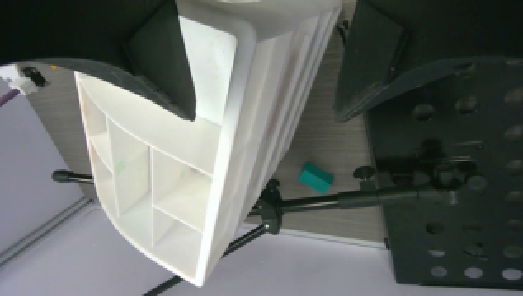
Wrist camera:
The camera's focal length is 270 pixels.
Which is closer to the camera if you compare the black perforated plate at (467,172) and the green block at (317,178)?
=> The black perforated plate, it seems.
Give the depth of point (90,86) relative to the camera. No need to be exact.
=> It's about 219 millimeters away.
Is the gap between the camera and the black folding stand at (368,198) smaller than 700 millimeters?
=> Yes
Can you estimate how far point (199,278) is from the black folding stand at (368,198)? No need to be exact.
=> 214 millimeters or so.
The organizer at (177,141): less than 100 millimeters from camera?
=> No
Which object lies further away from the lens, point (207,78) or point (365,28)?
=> Point (207,78) is the farther one.
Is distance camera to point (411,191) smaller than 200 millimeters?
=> No
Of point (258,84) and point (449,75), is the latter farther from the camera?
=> Yes
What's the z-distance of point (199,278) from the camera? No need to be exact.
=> About 231 millimeters from the camera.
